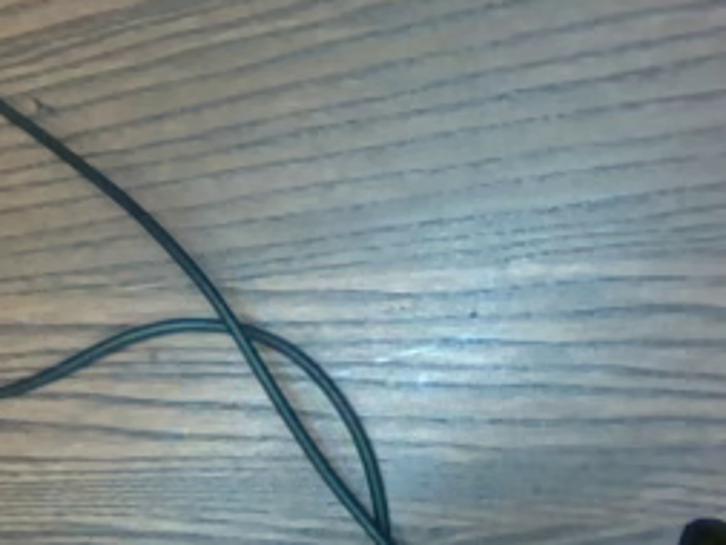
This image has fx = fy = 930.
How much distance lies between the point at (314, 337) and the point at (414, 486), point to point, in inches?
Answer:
2 inches.
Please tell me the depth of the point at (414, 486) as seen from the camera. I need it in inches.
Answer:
11 inches.
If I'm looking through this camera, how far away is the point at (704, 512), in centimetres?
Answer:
26 centimetres.
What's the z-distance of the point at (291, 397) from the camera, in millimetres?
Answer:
278 millimetres.
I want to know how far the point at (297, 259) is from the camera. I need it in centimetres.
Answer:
29 centimetres.
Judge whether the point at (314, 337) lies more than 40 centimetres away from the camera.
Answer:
No.
